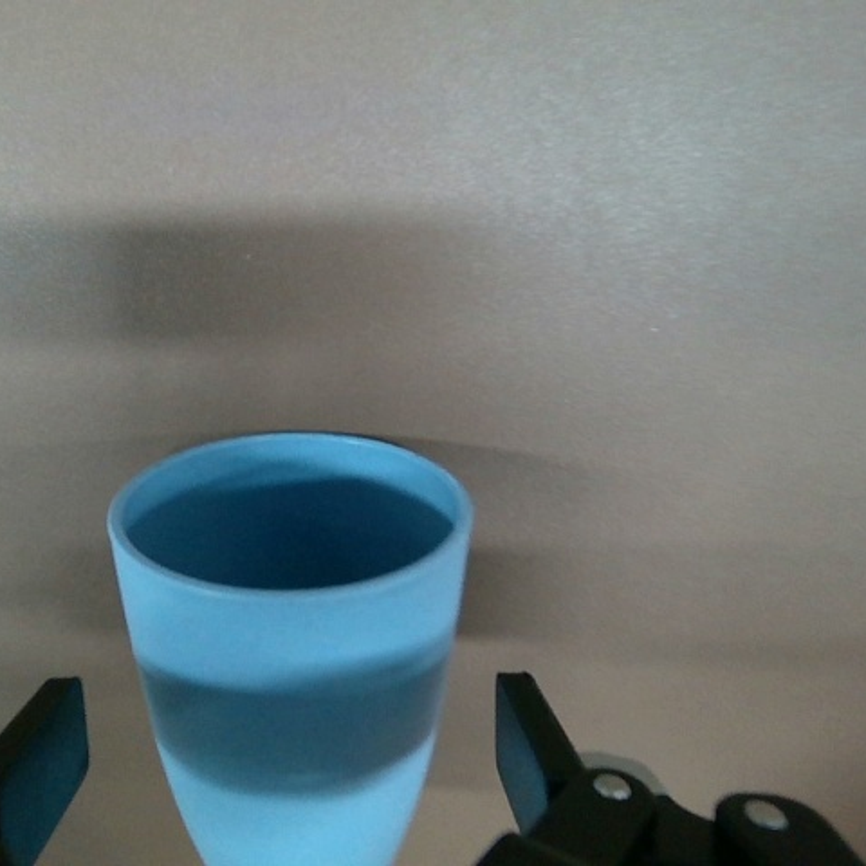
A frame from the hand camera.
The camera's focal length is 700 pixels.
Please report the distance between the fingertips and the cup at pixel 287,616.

Looks like 1.8 inches.

